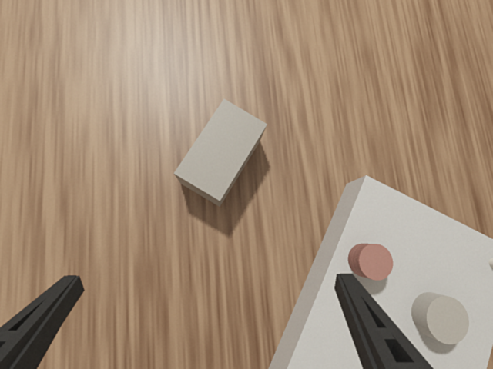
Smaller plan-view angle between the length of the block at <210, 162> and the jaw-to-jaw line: 59 deg
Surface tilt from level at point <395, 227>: 0 deg
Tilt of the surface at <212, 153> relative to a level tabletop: 0 deg
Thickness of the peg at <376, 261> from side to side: 1in
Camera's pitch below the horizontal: 78 deg
